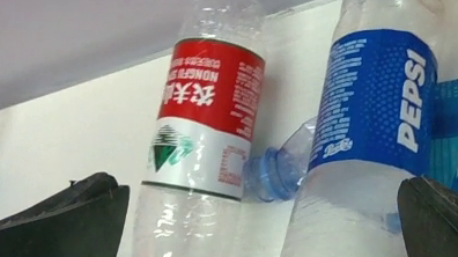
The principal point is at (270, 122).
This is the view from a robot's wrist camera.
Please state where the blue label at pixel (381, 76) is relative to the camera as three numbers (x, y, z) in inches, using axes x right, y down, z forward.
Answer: (2.0, -0.8, 9.3)
